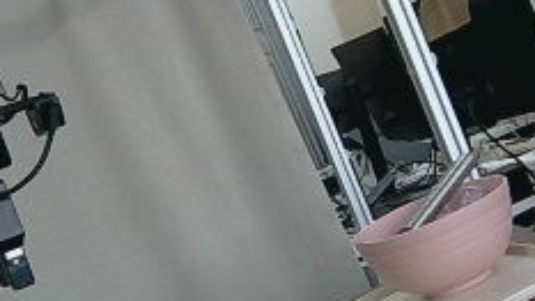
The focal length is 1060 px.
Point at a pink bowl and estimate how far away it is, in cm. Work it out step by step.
Location: (435, 260)
Edges: (372, 270), (510, 218)
Apparent size = √((510 − 372)² + (270 − 218)²) = 147 px
Physical size ≈ 17.0 cm
Distance = focal length × physical size ÷ apparent size = 1060 × 17.0 ÷ 147 = 122.6 cm
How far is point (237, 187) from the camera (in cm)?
201.7
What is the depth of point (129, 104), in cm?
198.3
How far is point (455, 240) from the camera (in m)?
1.190
